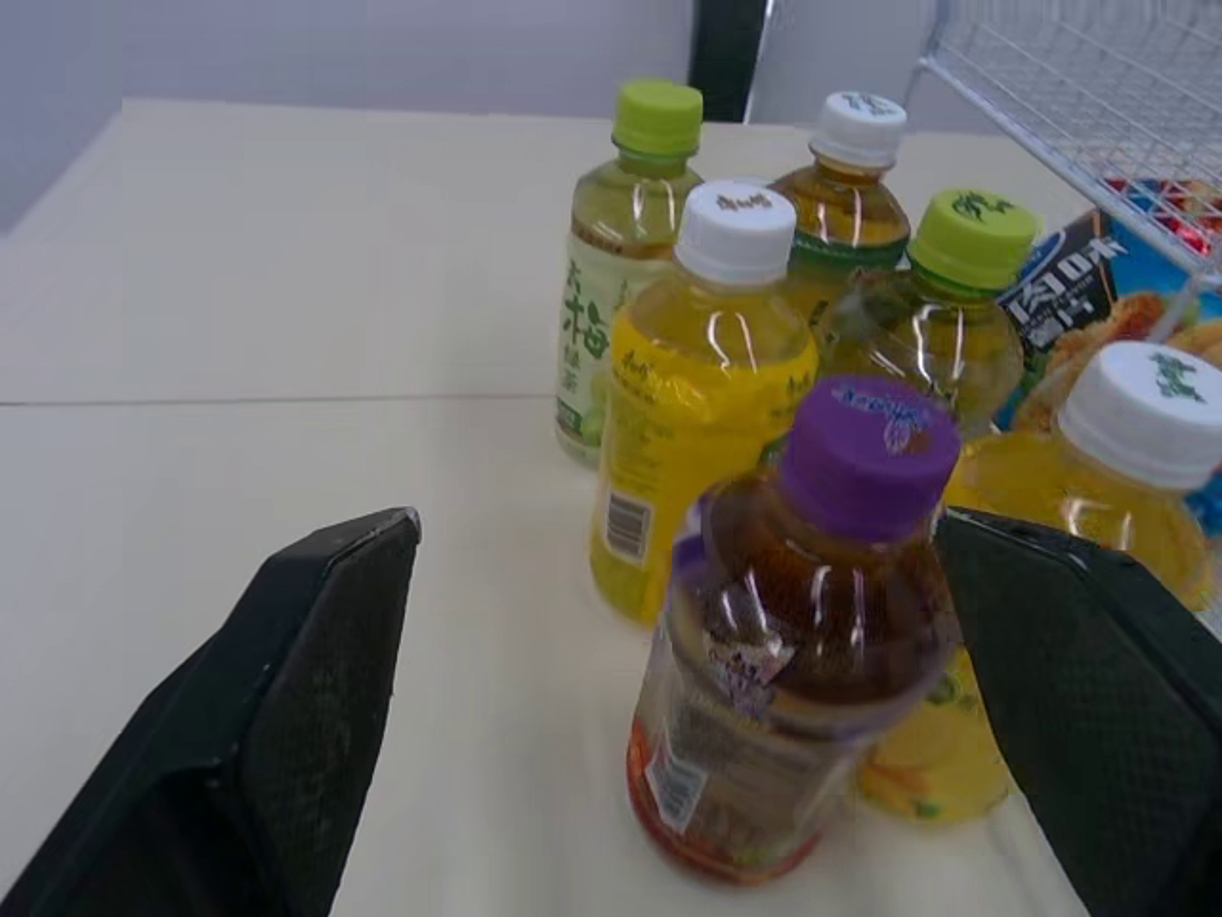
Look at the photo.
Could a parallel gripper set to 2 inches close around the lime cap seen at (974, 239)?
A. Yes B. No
A. Yes
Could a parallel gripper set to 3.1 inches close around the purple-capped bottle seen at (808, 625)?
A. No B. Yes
B. Yes
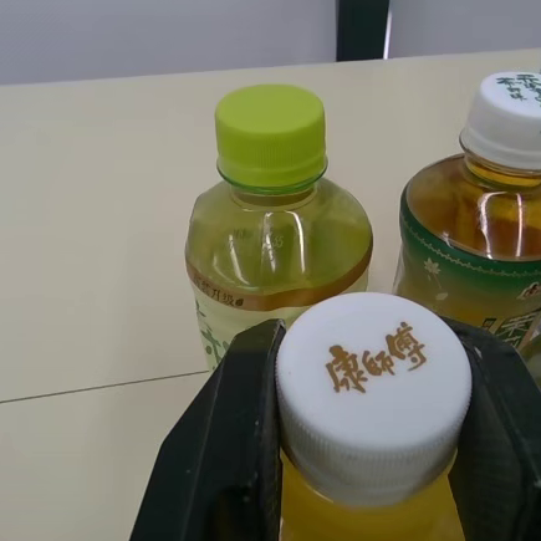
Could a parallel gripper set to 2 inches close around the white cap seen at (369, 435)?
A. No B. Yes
B. Yes
